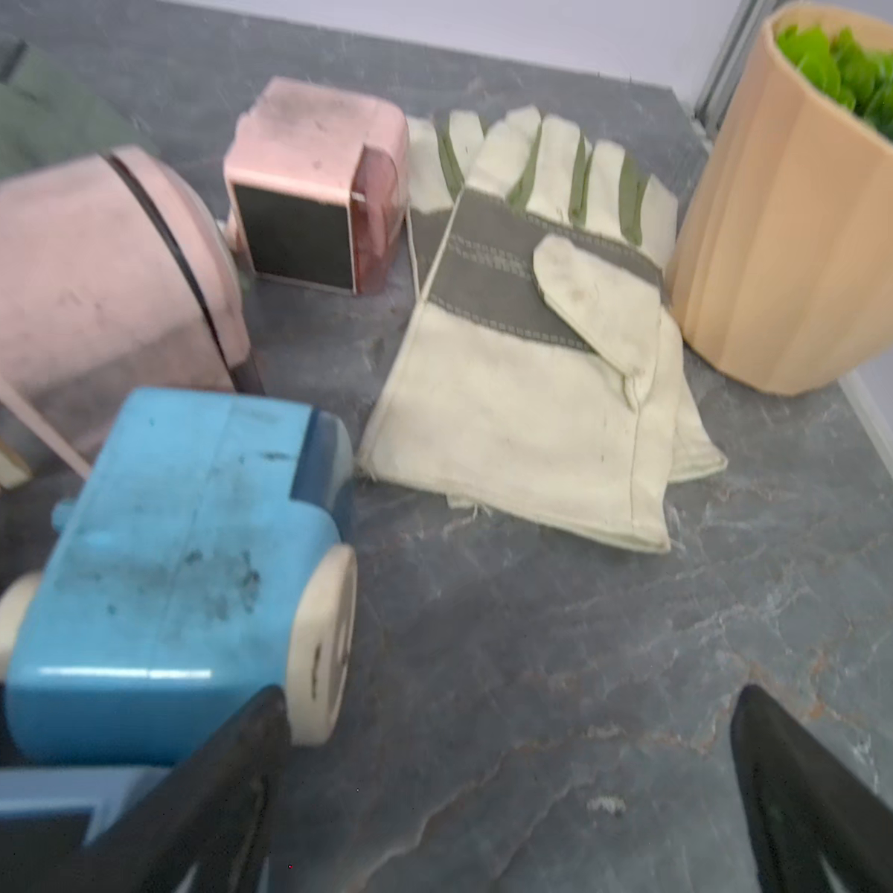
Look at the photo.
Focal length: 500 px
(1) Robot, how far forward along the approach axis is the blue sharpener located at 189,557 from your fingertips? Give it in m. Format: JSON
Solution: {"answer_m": 0.027}
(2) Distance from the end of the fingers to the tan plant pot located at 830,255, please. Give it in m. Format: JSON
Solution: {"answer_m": 0.199}
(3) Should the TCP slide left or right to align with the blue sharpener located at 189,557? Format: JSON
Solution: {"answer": "left"}
